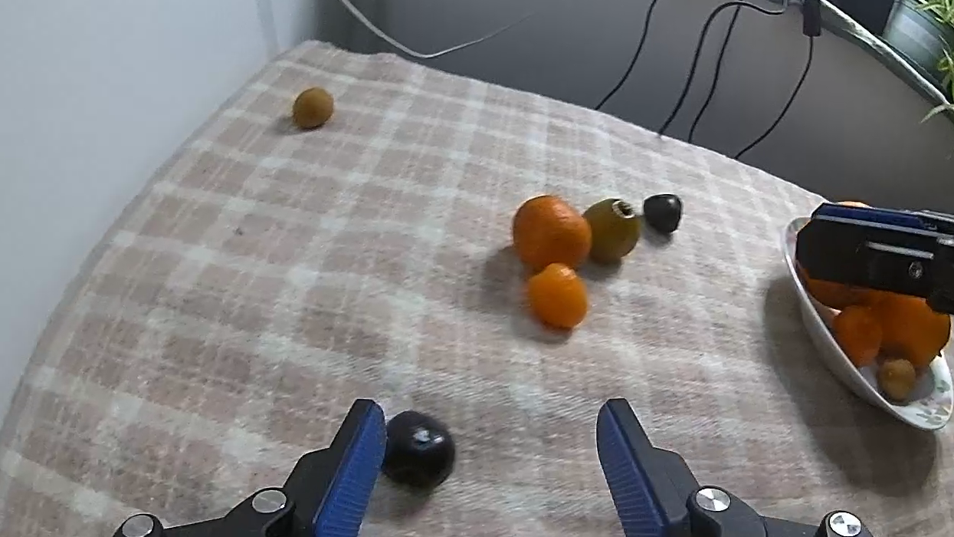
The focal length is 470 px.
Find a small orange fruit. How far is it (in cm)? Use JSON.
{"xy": [558, 301], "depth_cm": 19.5}
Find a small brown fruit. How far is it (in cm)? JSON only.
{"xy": [316, 104], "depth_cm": 25.8}
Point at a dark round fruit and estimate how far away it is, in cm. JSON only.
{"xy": [417, 457], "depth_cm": 13.3}
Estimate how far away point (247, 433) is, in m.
0.136
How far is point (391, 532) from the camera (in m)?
0.129
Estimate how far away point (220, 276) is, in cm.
17.5
